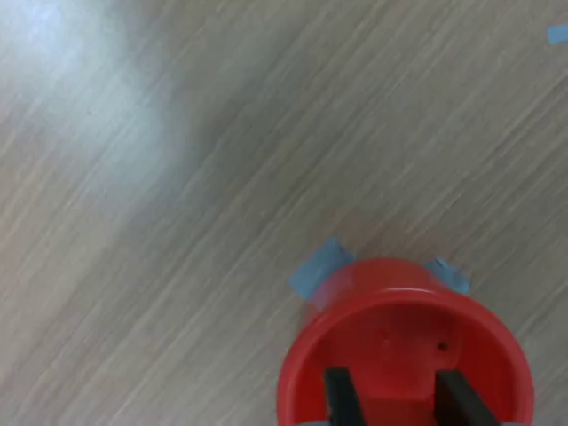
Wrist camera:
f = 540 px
The range from the camera to the point at 340,192 is 266 millimeters.
The depth of the point at 424,365 is 273 millimeters.
Going straight from the point at 123,344 to the point at 479,364 covers 176 millimeters.
Seen from the camera, the point at 479,364 lies at a depth of 242 millimeters.
Relative to the camera, the point at 396,268 sits at a depth of 243 millimeters.
From the viewpoint of this photo, the point at 55,166 is 270 millimeters away.
The distance from the point at 224,261 to the point at 396,268 is 87 millimeters.
